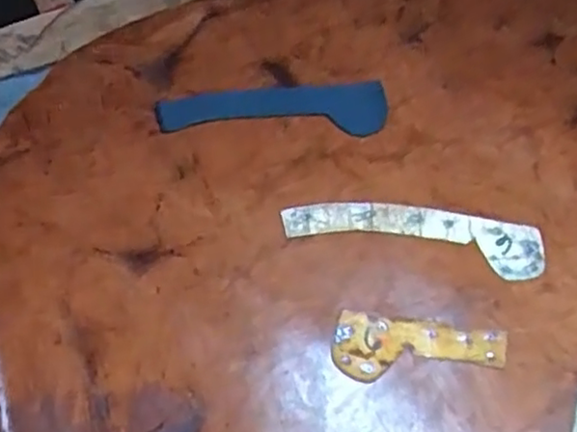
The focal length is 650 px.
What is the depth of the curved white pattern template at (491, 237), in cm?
51.8
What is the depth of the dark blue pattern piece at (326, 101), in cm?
59.0
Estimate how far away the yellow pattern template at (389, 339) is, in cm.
46.2
